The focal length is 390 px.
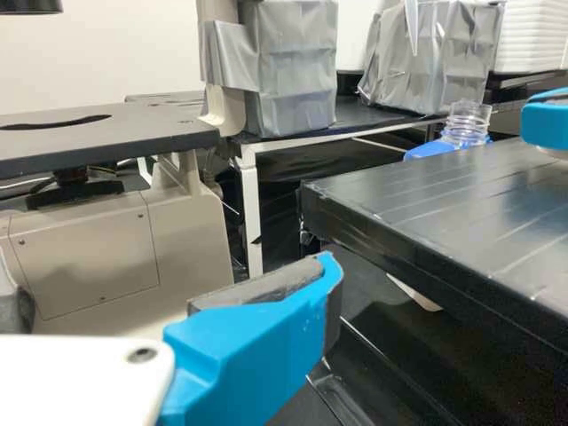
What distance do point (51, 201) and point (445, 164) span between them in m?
0.297

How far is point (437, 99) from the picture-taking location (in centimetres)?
42.2

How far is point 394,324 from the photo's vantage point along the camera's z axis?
354mm

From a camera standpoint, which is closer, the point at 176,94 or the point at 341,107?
the point at 341,107

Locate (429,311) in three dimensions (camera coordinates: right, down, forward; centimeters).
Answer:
(13.8, 9.4, 37.0)

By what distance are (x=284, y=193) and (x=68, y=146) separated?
1.433 feet

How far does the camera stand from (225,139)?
35.7cm

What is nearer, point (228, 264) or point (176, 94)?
point (228, 264)

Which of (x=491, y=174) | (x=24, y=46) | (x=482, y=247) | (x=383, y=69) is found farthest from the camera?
(x=24, y=46)

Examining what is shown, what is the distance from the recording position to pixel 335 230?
0.731 ft

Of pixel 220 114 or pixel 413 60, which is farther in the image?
pixel 413 60

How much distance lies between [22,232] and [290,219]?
0.346m

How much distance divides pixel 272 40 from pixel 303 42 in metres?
0.030

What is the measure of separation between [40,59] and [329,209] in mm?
764

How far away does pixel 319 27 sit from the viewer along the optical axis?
336 mm

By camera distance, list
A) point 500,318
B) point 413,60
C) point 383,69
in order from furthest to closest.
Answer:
point 383,69, point 413,60, point 500,318

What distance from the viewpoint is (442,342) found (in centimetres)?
33.3

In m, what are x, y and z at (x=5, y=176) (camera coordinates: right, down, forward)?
(-0.157, -0.021, 0.221)

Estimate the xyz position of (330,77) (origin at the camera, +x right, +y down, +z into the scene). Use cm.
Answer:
(4.3, -12.5, 35.6)

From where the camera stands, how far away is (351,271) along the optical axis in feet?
1.441

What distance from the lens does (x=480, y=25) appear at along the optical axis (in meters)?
0.404

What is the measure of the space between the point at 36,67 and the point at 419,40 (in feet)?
2.295

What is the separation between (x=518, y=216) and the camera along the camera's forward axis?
0.621 feet
